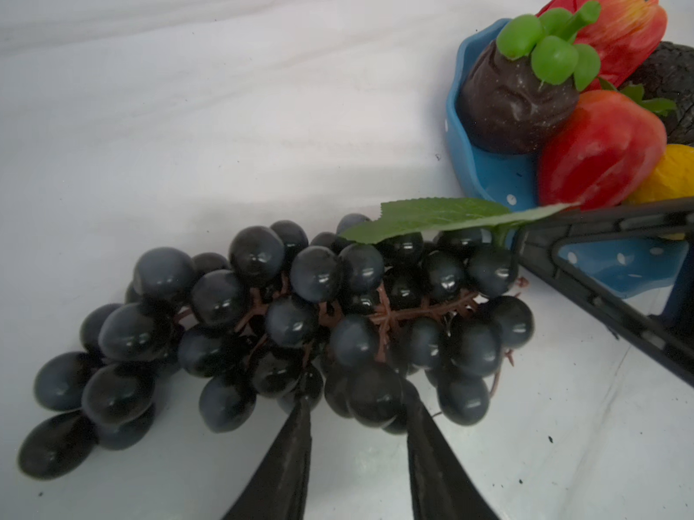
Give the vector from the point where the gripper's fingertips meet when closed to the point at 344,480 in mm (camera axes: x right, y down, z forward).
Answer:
(-6, 39, 29)

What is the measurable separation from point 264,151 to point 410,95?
0.106 meters

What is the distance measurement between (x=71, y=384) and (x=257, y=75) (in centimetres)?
16.0

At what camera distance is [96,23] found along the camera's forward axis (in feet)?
0.516

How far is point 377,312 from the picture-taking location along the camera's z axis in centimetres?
10.3

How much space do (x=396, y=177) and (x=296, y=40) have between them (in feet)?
0.345

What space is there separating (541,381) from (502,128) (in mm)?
131

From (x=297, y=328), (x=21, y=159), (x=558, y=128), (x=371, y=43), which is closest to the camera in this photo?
(x=297, y=328)

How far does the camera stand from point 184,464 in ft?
0.382

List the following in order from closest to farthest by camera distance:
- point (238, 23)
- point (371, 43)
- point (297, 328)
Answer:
point (297, 328) < point (238, 23) < point (371, 43)

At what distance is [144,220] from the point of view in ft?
0.447

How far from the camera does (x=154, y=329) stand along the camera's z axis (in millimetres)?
98

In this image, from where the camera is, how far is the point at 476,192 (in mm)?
156

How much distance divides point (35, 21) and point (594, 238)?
0.267 metres

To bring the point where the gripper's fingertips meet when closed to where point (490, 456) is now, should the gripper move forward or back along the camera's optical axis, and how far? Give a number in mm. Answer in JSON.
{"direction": "forward", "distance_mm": 45}

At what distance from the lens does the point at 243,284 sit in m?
0.102

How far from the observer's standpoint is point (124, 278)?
128 mm

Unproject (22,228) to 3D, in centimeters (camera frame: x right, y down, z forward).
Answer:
(-13.2, -1.2, 12.5)

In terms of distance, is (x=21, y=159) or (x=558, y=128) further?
(x=558, y=128)

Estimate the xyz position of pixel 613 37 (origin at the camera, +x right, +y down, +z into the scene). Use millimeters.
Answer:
(145, -114, 149)

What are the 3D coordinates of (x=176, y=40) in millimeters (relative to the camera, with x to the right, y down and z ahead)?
(-95, -115, 165)

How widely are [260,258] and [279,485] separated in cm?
5.9

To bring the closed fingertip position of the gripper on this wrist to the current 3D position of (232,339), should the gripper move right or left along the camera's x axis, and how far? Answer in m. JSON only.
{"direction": "left", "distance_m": 0.044}

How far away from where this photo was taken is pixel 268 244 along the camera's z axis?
0.101m

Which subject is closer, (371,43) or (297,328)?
(297,328)

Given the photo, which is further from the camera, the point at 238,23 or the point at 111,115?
the point at 238,23

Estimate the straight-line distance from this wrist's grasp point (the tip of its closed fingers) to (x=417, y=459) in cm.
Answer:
2.1
